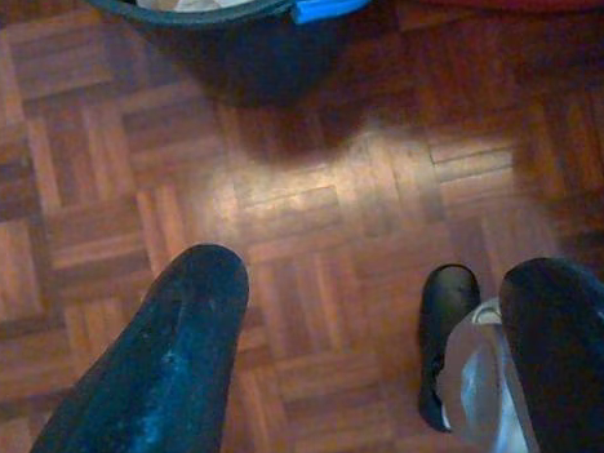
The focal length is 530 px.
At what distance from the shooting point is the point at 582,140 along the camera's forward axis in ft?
1.92

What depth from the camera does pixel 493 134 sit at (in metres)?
0.60

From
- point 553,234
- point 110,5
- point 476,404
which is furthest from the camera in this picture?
point 553,234

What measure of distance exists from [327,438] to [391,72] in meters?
0.44

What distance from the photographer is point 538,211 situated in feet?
1.93

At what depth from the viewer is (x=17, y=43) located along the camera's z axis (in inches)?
26.34

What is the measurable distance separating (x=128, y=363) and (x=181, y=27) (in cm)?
33.4

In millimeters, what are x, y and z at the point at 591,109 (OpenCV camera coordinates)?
(335, -136, 583)

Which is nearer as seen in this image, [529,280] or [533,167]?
[529,280]

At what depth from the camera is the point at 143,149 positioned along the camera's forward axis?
2.117 ft

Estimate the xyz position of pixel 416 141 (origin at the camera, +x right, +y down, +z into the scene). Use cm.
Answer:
(13.4, -9.9, 60.9)

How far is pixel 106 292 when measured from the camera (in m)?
0.64

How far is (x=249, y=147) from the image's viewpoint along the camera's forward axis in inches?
24.86

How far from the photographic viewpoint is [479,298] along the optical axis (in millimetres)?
584

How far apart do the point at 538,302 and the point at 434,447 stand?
22.29 inches

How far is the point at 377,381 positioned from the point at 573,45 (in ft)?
1.48

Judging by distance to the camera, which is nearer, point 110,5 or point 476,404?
point 476,404

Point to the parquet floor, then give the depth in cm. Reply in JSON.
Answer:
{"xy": [312, 291], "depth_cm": 61.5}
